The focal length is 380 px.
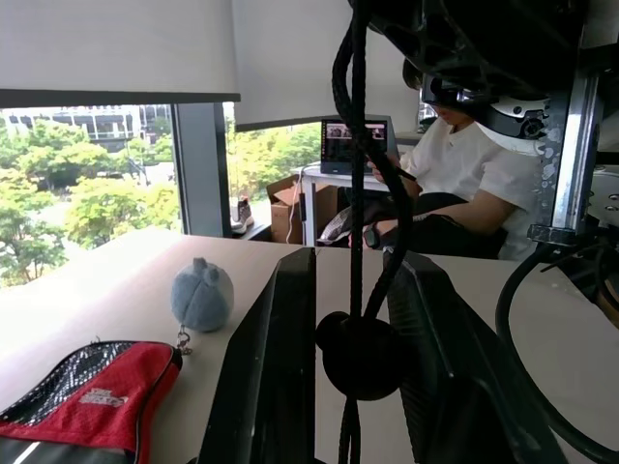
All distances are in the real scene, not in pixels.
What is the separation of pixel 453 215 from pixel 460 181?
110 millimetres

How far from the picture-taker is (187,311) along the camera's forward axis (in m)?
0.378

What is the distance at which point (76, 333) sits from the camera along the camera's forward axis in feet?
1.272

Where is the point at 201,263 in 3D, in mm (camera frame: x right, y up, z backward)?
(-105, -30, -371)

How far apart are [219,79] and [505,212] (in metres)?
0.931

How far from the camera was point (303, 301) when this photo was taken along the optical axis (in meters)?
0.071

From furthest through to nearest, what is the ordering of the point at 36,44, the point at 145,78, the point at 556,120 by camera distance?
1. the point at 145,78
2. the point at 36,44
3. the point at 556,120

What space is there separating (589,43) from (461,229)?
869 millimetres

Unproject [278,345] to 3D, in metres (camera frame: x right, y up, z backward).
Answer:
(-0.005, -0.019, -0.063)

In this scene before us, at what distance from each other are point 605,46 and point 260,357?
0.115 meters

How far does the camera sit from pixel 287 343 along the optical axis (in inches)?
2.46

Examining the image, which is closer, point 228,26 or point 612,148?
point 612,148

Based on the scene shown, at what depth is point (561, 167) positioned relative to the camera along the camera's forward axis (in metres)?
0.107

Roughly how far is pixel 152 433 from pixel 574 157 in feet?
1.022

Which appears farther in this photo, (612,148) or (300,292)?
(612,148)

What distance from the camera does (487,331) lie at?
0.067 metres

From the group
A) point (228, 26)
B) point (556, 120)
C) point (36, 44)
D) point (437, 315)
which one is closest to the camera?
point (437, 315)

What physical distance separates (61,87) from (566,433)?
2.740 feet

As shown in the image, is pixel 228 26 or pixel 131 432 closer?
pixel 131 432

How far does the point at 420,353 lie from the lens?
0.069 meters

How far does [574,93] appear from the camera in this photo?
10.3 centimetres

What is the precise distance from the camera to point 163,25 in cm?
93.9

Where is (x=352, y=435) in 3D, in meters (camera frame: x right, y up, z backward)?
(0.011, -0.051, -0.095)
